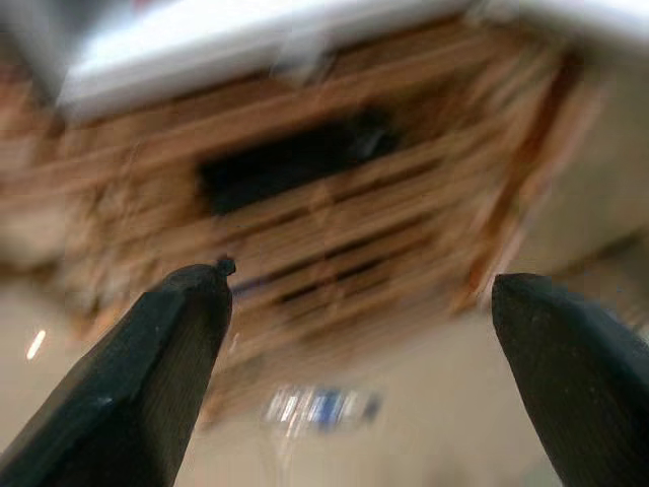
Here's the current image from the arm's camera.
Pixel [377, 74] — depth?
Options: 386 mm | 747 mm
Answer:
386 mm
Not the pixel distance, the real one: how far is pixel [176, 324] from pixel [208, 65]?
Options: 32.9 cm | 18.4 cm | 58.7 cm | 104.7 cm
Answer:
32.9 cm
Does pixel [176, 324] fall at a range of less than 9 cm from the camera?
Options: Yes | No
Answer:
Yes
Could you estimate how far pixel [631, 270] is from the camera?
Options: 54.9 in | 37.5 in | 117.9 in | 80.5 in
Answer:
37.5 in
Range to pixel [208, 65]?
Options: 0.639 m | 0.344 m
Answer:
0.344 m
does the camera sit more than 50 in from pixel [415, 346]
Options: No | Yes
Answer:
No
